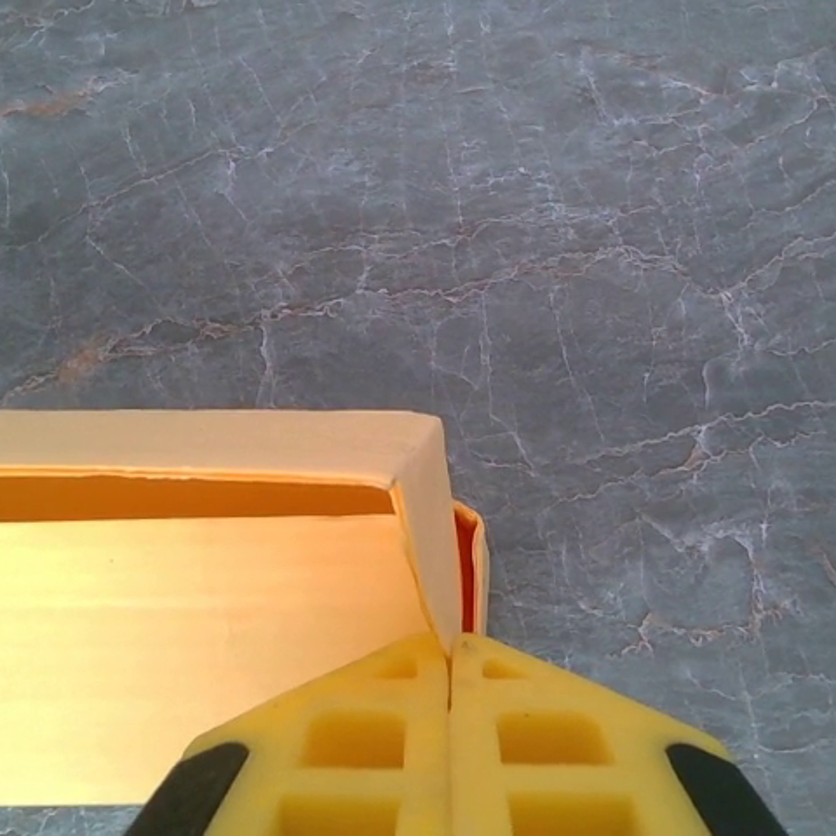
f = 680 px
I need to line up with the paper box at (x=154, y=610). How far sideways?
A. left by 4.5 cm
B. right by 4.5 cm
A.
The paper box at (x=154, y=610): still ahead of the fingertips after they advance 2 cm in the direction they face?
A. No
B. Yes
A.
